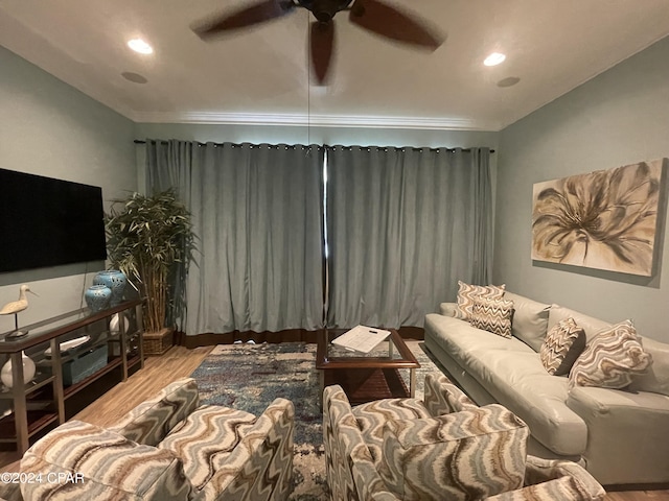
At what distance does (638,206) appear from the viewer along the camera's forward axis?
6.51ft

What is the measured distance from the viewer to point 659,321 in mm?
1890

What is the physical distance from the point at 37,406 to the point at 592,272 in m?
4.24

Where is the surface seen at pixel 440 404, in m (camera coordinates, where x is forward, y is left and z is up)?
(1.48, -0.53, -0.78)

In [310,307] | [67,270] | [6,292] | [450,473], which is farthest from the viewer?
[310,307]

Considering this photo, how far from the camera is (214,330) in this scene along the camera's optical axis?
3.43m

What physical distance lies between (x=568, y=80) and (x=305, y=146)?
98.6 inches

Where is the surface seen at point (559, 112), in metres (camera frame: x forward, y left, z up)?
(2.66, -2.05, 1.26)

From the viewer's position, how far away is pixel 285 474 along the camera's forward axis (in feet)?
4.57

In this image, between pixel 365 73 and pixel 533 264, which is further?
pixel 533 264

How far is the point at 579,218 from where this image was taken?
2.42m

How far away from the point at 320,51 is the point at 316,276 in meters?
2.25

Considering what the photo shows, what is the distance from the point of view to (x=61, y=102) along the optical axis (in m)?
2.43

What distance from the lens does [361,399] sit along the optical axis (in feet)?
6.84

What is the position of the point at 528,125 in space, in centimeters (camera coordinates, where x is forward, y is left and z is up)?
(306, -203, 131)

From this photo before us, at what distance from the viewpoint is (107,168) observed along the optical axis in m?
2.93

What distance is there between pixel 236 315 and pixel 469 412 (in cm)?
301

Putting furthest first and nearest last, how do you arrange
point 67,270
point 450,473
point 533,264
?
point 533,264, point 67,270, point 450,473

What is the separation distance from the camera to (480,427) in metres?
0.84

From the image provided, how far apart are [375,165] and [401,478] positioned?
312 cm

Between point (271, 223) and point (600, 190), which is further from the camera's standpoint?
point (271, 223)

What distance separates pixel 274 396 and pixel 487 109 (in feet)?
11.5

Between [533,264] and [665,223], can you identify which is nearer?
[665,223]
